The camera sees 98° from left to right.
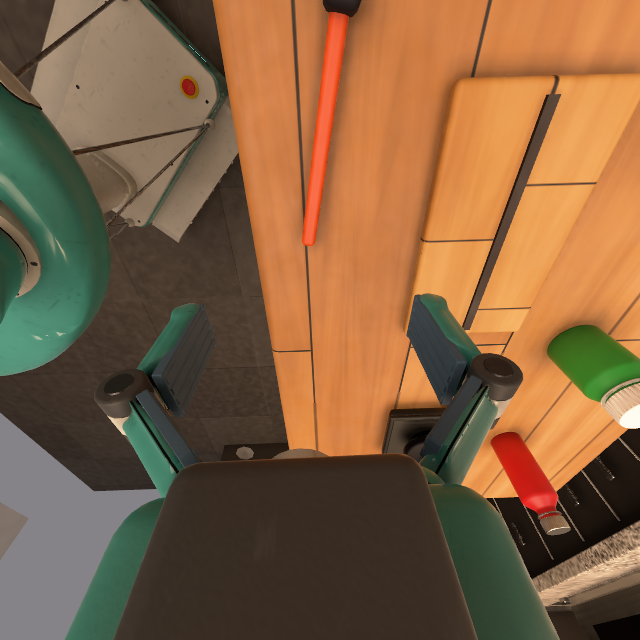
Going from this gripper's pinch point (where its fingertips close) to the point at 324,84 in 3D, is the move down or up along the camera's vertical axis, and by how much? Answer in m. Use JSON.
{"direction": "up", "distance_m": 0.154}

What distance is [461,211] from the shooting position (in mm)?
231

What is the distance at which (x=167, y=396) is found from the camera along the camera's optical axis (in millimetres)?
100

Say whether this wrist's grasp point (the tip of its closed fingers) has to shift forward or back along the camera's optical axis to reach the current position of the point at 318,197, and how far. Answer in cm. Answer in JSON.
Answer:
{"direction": "forward", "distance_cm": 8.8}

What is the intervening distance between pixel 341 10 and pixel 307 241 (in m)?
0.140

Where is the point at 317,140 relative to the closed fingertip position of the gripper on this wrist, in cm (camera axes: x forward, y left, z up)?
(6.5, -0.3, 12.9)

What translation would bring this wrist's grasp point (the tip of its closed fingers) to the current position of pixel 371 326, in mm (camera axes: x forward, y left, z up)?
(185, -64, -8)

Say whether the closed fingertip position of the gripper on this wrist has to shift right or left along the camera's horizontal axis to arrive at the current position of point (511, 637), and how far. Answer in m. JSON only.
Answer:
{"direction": "right", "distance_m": 0.029}

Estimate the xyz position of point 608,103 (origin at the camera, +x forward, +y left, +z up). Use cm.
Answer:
(19.0, -19.6, 14.7)

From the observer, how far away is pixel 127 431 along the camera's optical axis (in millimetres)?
87

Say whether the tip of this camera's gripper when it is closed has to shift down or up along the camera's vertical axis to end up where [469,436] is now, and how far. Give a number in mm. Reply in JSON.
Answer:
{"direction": "down", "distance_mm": 34}

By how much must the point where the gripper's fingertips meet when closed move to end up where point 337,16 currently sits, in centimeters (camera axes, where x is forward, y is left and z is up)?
(2.8, -1.5, 17.8)

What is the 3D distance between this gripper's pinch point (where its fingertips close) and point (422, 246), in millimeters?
165

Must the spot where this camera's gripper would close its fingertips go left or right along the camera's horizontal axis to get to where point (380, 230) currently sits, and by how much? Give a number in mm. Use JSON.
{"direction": "right", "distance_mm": 59}

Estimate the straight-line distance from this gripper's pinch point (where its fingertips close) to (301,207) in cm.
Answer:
14.2

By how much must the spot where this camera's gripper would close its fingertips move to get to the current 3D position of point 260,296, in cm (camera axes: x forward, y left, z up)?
(124.7, 29.0, 11.6)

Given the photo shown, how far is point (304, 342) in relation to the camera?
334 millimetres

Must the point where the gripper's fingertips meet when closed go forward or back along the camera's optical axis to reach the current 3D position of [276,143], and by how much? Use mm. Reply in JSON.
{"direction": "forward", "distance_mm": 75}
